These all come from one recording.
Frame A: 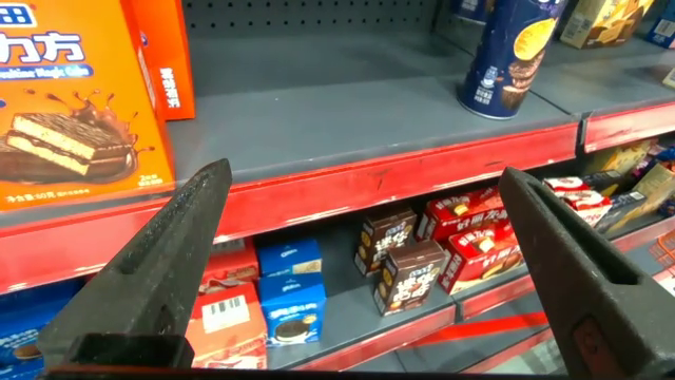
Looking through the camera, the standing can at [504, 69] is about 345 millimeters away.
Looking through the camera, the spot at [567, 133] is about 400 millimeters away.
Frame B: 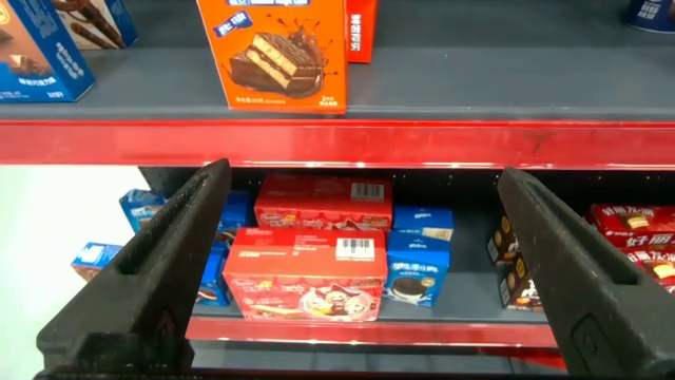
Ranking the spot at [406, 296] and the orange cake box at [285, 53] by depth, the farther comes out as the spot at [406, 296].
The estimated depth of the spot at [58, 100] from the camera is 317 millimeters.
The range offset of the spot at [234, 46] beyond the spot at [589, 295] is 181 millimeters.
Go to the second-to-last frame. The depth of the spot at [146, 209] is 239 millimeters.
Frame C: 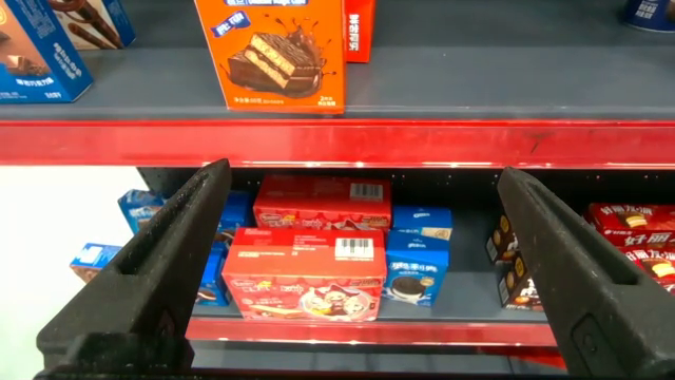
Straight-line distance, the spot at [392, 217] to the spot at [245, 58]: 388 millimeters.
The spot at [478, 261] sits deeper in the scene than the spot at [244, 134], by 370 millimeters.
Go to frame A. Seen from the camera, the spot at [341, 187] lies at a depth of 296 millimeters.
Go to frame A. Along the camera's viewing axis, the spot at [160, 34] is 260 millimeters out.
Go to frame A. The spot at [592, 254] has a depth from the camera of 89 millimeters.
